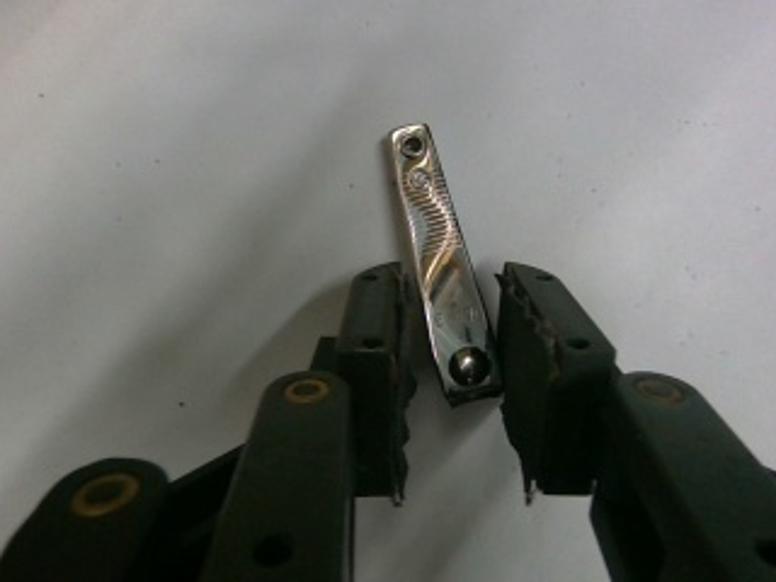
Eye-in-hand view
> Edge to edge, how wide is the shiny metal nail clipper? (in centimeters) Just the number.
1.1
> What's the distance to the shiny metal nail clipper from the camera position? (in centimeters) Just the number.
9.6
